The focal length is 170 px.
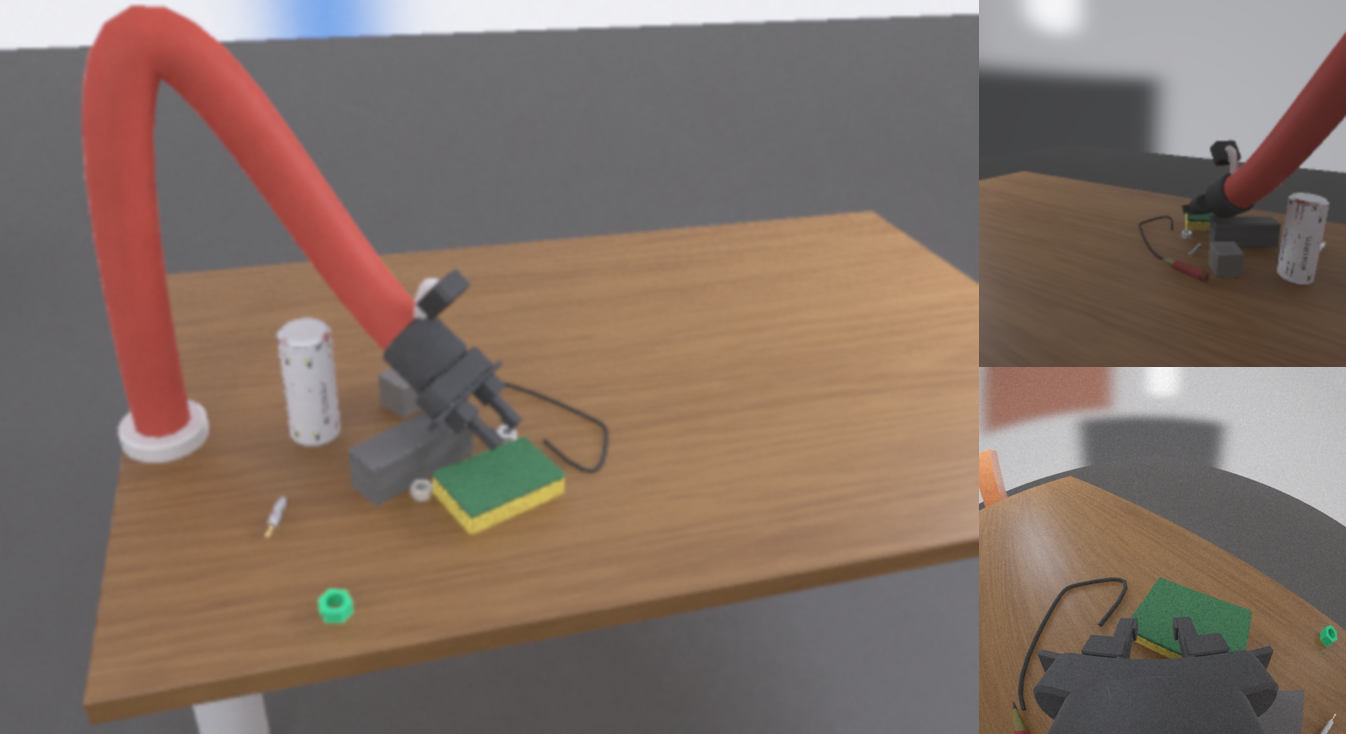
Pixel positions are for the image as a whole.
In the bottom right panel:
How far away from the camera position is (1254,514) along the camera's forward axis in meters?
1.99

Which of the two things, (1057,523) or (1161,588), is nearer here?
(1161,588)

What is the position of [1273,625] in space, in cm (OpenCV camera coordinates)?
(14.2, 9.4, 17.7)

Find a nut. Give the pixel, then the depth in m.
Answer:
(1325, 635), 0.142 m

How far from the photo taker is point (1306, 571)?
1182 mm

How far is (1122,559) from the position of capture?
25.9 cm

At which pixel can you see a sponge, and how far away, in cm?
(1187, 605), 17.0 cm

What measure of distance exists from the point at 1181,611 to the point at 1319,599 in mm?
1462

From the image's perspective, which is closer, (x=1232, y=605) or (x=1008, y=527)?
(x=1232, y=605)

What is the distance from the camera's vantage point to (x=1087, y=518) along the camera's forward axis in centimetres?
35.7

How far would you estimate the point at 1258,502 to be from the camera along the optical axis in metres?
2.38

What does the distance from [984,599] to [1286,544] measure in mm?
2066

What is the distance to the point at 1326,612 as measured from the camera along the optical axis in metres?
0.83

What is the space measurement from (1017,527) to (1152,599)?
0.39 m

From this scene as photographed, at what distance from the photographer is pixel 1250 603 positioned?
0.20 m

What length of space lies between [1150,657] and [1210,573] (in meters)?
0.15

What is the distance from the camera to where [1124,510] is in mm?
393

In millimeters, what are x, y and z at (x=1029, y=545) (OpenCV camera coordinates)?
(-256, -10, 267)

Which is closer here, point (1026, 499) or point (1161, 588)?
point (1161, 588)
